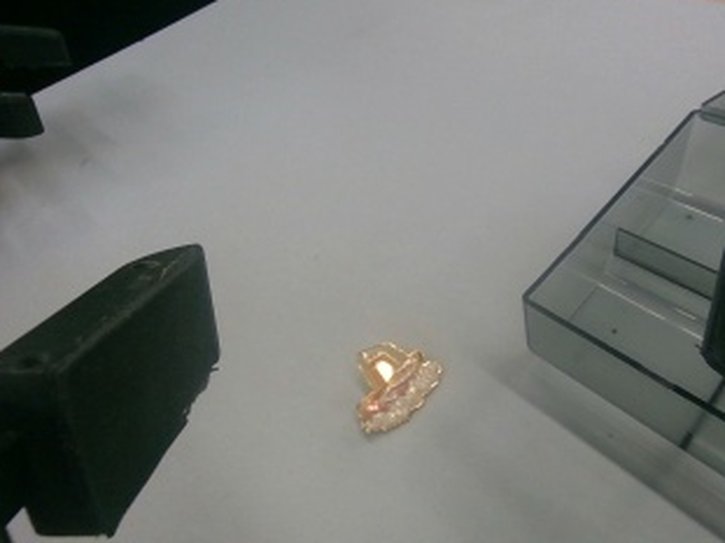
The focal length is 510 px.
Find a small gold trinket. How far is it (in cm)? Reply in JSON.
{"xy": [397, 388], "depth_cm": 19.5}
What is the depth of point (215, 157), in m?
0.330
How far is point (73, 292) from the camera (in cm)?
27.2
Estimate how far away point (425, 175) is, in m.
0.279
